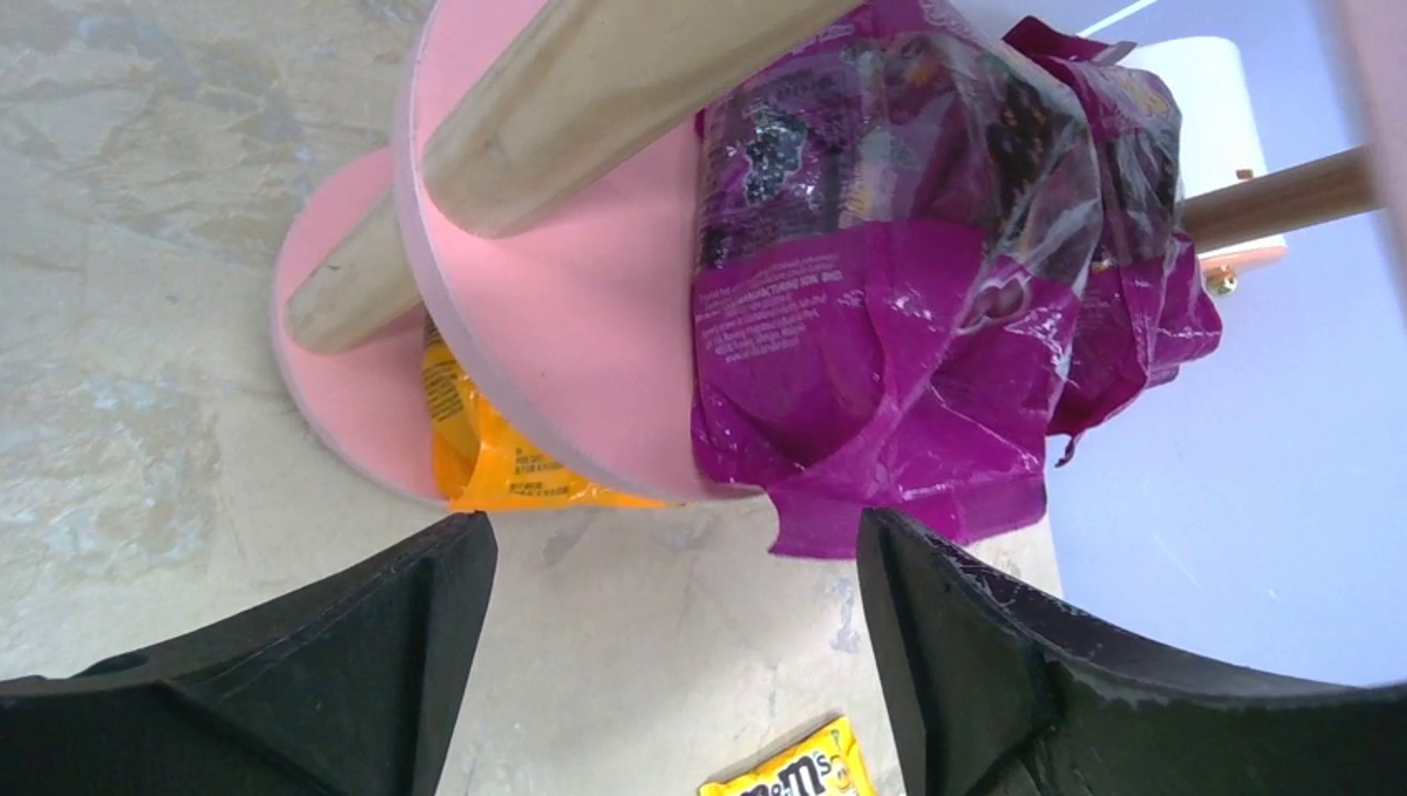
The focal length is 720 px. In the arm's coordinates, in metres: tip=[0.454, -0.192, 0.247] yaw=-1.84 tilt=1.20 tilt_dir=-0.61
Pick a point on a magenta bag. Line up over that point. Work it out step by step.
Magenta bag: pixel (901, 211)
Going straight down, the gripper lands at: (363, 553)
Error right in the image: about 0.043 m
Error up in the image: about 0.074 m
Image right, in the arm's axes = (cos(yaw), sin(yaw)) = (cos(-1.84), sin(-1.84)) = (-0.266, -0.964)
Image up, in the arm's axes = (-sin(yaw), cos(yaw)) = (0.964, -0.266)
Move = error right * image right + error up * image up = 0.043 * (-0.266, -0.964) + 0.074 * (0.964, -0.266) = (0.060, -0.061) m
Target = tip + move = (0.454, -0.192) + (0.060, -0.061) = (0.514, -0.253) m
Length of the move = sqrt(0.060^2 + (-0.061)^2) = 0.086 m
Lined up before the move (within 0.02 m)? 0.086 >= 0.02, so no
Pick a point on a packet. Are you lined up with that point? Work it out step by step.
Packet: pixel (818, 762)
Going straight down, the gripper lands at: (363, 553)
Error right in the image: about 0.283 m
Error up in the image: about -0.125 m
Image right, in the arm's axes = (cos(yaw), sin(yaw)) = (cos(-1.84), sin(-1.84)) = (-0.266, -0.964)
Image up, in the arm's axes = (-sin(yaw), cos(yaw)) = (0.964, -0.266)
Move = error right * image right + error up * image up = 0.283 * (-0.266, -0.964) + (-0.125) * (0.964, -0.266) = (-0.196, -0.240) m
Target = tip + move = (0.454, -0.192) + (-0.196, -0.240) = (0.258, -0.432) m
Length of the move = sqrt((-0.196)^2 + (-0.240)^2) = 0.310 m
Lined up (within 0.02 m)? 0.310 >= 0.02, so no
